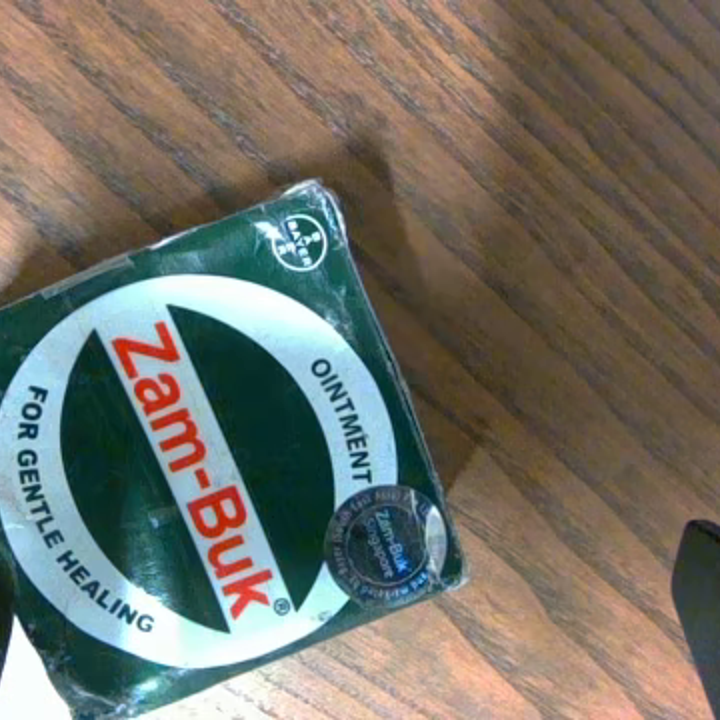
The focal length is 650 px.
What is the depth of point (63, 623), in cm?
8.8
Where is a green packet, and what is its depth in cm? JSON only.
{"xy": [165, 417], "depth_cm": 8.7}
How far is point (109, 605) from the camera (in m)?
0.088
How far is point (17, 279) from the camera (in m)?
0.107
